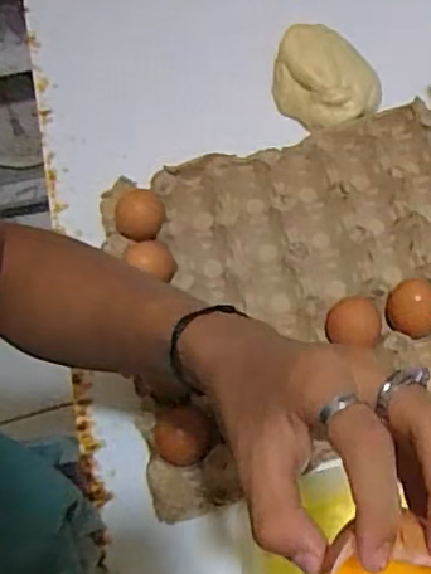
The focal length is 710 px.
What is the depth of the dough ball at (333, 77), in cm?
71.6
